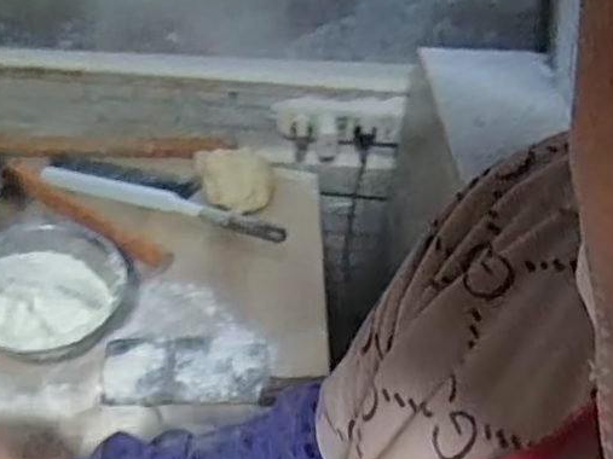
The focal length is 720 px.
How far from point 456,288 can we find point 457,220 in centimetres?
3.3

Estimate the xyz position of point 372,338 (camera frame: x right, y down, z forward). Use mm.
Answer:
(31, 55, 380)

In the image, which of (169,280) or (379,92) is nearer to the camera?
(169,280)

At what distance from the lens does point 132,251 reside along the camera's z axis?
33.70 inches

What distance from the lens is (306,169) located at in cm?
110.5

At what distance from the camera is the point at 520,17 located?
39.54 inches

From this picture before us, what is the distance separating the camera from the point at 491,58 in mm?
891

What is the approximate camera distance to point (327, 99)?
3.408 feet

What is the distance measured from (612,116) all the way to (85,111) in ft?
3.303

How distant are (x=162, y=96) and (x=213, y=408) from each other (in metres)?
0.494

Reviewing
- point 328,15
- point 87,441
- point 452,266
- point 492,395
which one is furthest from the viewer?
point 328,15

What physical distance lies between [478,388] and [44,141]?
0.871m

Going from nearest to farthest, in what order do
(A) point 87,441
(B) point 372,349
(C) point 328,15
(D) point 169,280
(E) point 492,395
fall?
(E) point 492,395 < (B) point 372,349 < (A) point 87,441 < (D) point 169,280 < (C) point 328,15

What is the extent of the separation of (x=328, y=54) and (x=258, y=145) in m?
0.167

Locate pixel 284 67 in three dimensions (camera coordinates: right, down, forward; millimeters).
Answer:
(-33, -230, 1020)

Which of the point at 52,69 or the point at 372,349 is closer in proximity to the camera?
the point at 372,349

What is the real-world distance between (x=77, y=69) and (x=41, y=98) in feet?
0.247

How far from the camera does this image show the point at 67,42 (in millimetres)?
984

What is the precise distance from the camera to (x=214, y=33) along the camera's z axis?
1.041 m

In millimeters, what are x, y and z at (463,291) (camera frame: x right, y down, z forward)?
(62, 25, 314)

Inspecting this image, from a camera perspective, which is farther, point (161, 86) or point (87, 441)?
point (161, 86)

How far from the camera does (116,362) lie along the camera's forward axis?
0.761 meters

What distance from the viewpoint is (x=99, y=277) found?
0.805 meters
